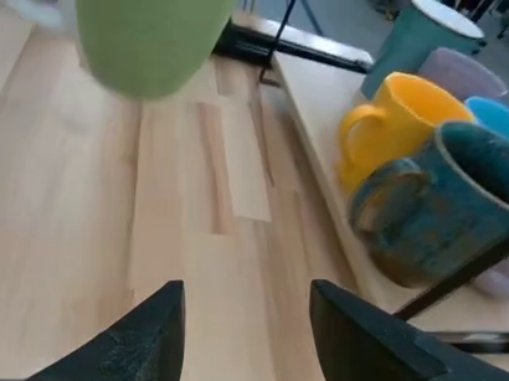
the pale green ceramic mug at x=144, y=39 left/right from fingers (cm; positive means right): -4
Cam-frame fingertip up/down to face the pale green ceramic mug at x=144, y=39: up
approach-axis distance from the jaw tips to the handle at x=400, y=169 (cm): 16
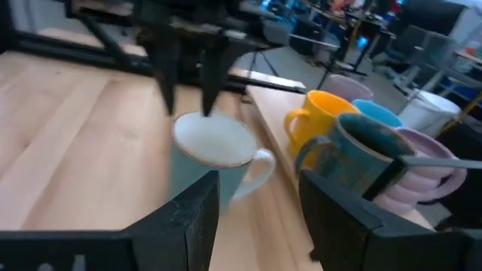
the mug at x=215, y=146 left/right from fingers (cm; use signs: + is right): -4
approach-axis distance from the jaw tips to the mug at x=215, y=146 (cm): 14
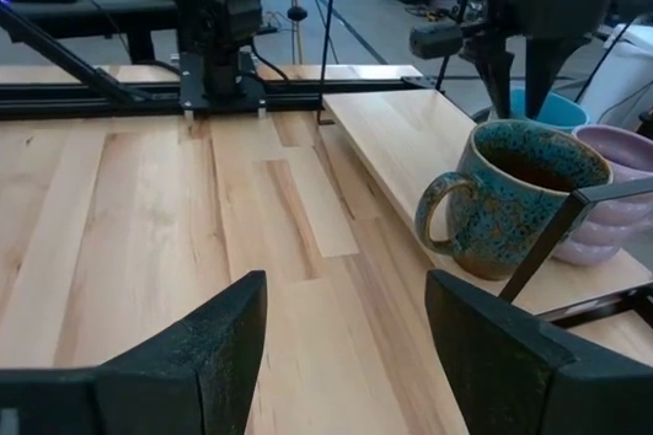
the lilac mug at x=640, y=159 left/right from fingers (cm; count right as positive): 27
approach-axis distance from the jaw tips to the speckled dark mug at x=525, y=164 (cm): 24
